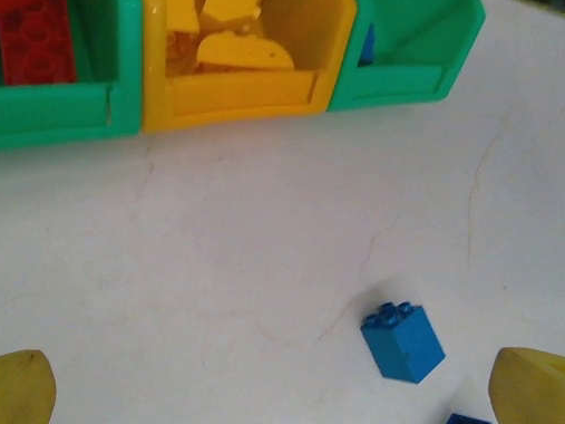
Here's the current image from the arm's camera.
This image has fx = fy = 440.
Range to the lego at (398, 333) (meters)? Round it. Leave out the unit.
0.27
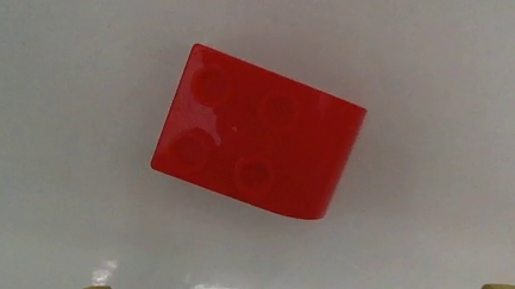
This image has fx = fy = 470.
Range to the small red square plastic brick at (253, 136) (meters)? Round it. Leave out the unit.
0.11
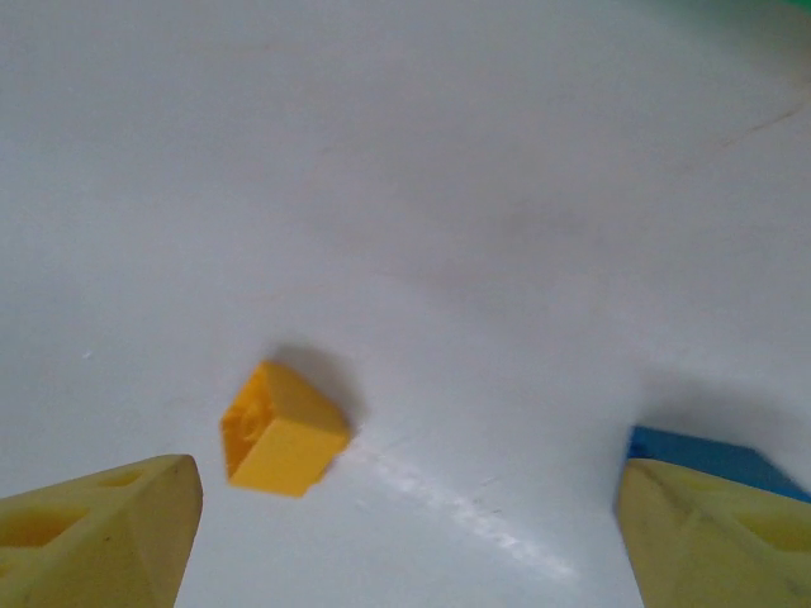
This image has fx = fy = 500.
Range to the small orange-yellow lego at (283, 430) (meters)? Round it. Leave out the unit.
0.16
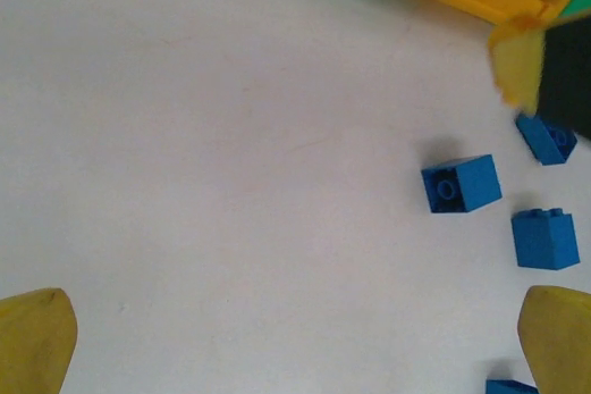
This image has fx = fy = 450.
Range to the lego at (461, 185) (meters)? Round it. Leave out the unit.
0.29
